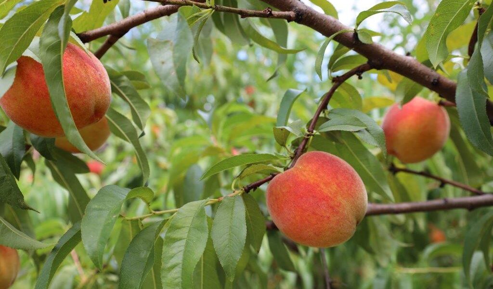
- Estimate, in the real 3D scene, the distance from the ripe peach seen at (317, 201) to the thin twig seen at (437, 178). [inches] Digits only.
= 10.4
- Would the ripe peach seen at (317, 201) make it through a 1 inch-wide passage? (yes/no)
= No
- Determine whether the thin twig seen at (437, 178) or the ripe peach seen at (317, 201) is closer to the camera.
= ripe peach
